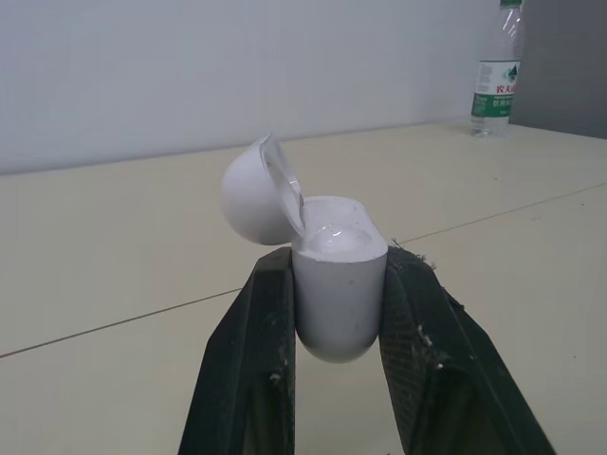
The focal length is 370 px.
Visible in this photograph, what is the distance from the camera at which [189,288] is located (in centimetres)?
26.3

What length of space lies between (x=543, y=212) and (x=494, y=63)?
0.380m

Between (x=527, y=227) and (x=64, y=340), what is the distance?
14.88 inches

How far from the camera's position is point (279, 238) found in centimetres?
8.0

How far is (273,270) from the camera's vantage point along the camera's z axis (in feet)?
0.254

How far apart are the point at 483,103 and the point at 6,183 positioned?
0.754 meters

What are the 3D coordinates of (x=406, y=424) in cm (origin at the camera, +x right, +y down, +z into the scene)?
(1.9, 3.6, 6.8)

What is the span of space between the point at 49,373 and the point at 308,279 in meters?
0.193

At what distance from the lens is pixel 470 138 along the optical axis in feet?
2.172

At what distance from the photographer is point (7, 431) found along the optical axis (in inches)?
6.50

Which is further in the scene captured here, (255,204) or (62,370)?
(62,370)

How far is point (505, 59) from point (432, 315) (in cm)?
71.5

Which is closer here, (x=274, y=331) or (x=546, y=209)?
(x=274, y=331)

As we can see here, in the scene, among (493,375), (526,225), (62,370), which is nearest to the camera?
(493,375)

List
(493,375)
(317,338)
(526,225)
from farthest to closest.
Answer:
(526,225), (317,338), (493,375)

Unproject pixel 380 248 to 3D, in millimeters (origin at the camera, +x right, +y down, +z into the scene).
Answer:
(16, 4, 79)

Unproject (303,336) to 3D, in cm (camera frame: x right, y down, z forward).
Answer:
(0.0, 2.5, 8.4)

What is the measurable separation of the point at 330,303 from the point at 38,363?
20.5 cm

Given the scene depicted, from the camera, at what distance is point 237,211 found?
2.95 inches

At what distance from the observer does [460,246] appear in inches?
12.24

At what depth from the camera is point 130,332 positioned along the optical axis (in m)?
0.224

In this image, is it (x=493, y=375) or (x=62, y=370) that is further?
(x=62, y=370)

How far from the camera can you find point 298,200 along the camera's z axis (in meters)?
0.085
